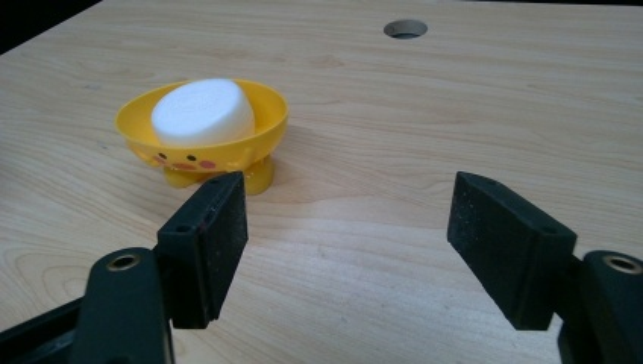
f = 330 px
the point at (375, 23) depth from viewpoint: 0.40 meters
the yellow duck-faced bowl at (234, 156) depth from viewpoint: 0.20 meters
the point at (543, 287) depth from viewpoint: 0.07 meters
the point at (454, 91) depth from viewpoint: 0.29 meters
the plain white puck at (202, 111) depth from viewpoint: 0.21 meters
